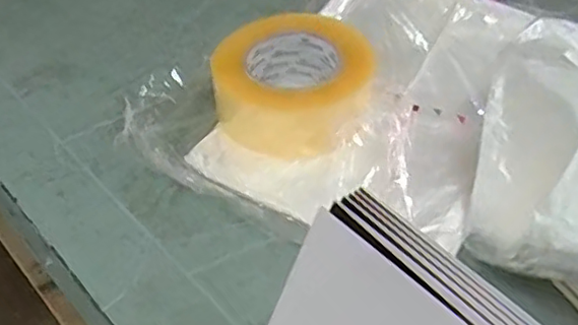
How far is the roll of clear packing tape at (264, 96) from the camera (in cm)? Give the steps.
Edges: (211, 75), (374, 75)
Physical span ≈ 13.8 cm
Apparent span = 374 − 211 = 163 px
Focal length ≈ 620 px
Distance = focal length × physical span ÷ apparent span = 620 × 13.8 ÷ 163 = 52.5 cm
